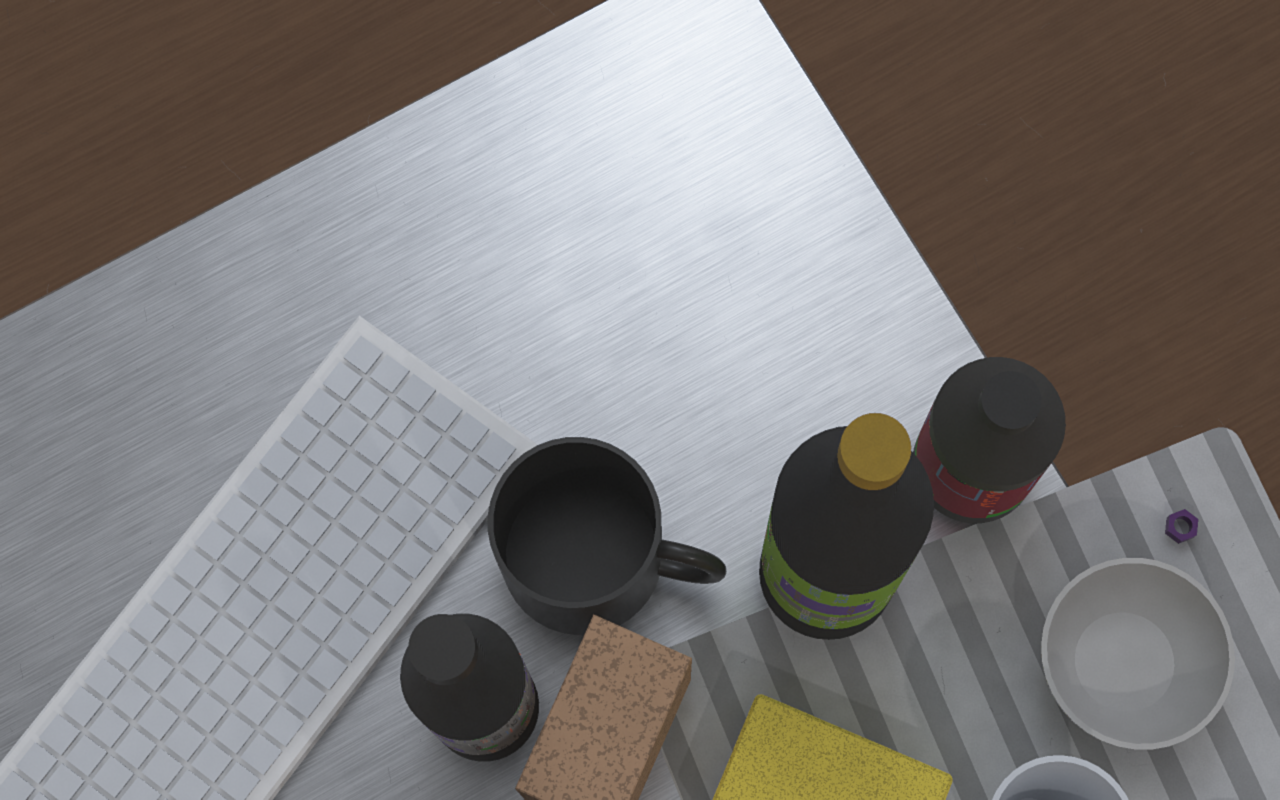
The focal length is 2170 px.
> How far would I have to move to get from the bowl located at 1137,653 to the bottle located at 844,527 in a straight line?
About 0.28 meters.
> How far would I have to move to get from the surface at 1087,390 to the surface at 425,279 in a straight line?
About 1.05 meters.
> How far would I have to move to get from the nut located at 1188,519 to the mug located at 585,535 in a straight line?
About 0.34 meters.
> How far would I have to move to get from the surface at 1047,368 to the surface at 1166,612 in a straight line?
About 0.97 meters.
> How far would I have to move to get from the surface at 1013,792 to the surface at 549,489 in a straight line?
About 0.30 meters.
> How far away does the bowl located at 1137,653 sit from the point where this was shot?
About 1.19 meters.
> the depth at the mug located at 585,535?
About 1.21 meters.
